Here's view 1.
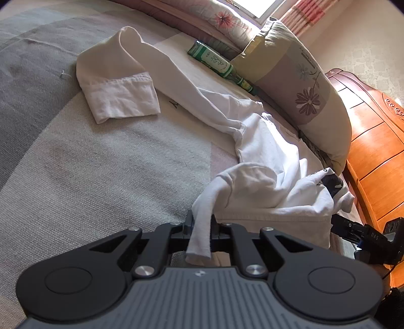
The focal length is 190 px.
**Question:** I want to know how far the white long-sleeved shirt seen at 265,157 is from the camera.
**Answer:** 0.313 meters.

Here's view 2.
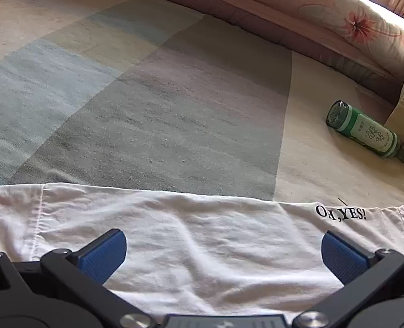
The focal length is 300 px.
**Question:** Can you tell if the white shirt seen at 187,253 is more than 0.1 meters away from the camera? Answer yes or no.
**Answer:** Yes.

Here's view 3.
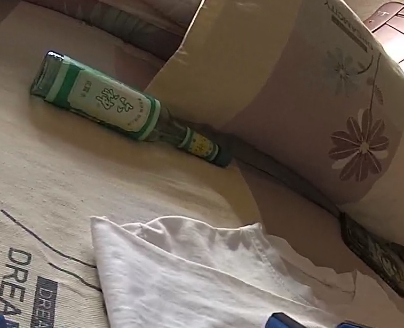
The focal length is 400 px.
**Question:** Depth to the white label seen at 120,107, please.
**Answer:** 0.392 meters.

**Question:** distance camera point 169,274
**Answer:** 0.281 meters.

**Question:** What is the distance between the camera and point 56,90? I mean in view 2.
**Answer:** 0.345 meters.

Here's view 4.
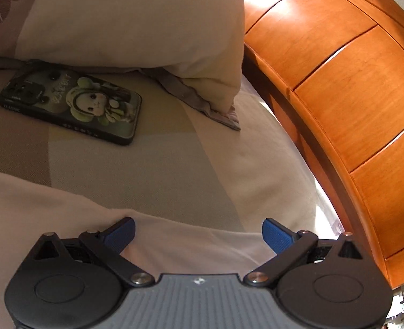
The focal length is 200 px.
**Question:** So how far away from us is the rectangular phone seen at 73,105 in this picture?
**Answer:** 0.157 meters.

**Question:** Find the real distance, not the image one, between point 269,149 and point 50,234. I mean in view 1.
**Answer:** 0.350 meters.

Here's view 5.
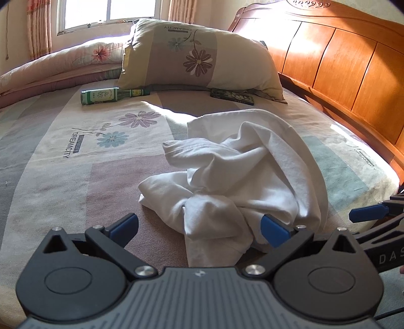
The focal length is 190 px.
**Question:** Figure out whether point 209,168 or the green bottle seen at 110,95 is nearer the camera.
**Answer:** Point 209,168.

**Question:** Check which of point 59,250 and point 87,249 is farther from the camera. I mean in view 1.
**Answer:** Point 59,250.

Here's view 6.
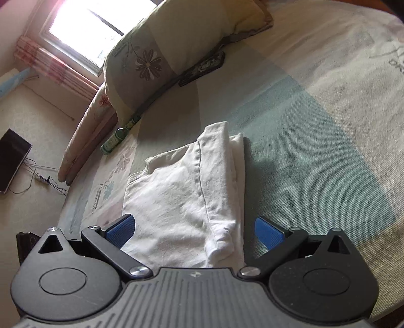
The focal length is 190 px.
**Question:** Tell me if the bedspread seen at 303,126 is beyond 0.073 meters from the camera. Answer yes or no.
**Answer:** Yes.

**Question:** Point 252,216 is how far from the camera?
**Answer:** 0.179 meters.

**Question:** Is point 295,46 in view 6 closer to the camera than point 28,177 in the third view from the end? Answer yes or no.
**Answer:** No.

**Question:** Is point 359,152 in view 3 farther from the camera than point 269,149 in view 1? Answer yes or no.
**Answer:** Yes.

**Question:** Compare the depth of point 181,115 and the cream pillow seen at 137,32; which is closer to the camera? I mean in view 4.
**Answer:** The cream pillow seen at 137,32.

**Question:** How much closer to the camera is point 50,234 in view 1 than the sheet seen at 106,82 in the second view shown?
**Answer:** 0.298 meters.

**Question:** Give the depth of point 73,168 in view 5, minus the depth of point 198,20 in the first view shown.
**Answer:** -0.284 meters.

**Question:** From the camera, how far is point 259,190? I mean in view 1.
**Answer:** 0.152 meters.

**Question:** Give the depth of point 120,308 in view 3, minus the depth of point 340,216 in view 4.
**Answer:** -0.172 meters.

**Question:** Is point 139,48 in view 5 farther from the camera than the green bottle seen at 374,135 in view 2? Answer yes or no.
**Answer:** Yes.

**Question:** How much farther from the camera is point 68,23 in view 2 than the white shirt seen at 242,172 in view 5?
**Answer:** 0.290 meters.

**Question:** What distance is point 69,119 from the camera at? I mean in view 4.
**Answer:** 0.149 meters.

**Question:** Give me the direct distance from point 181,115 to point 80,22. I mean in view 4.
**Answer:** 0.177 meters.

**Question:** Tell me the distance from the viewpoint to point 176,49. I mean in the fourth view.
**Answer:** 0.212 meters.

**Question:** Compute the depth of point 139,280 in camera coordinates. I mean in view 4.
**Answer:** 0.058 meters.

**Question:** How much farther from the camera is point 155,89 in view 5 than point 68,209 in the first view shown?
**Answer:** 0.525 meters.

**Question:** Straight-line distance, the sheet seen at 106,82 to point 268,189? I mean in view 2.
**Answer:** 0.252 meters.

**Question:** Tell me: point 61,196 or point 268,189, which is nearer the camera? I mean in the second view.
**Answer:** Point 61,196.

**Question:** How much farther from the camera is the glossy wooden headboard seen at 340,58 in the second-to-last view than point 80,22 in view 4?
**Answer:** 0.447 meters.

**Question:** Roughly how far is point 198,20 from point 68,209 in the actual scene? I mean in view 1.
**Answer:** 0.803 meters.

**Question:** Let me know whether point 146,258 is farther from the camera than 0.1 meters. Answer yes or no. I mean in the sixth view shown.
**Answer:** Yes.

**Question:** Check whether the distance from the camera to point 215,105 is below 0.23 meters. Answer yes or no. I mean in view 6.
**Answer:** No.

